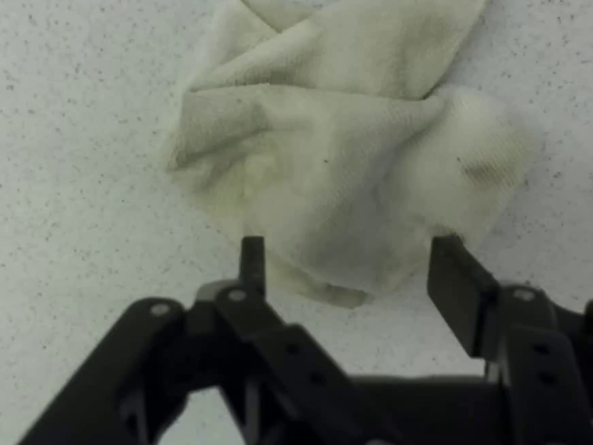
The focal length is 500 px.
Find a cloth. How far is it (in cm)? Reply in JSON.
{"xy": [340, 159], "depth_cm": 22.0}
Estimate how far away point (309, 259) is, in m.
0.24
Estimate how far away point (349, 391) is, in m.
0.08
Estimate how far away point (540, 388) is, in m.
0.08
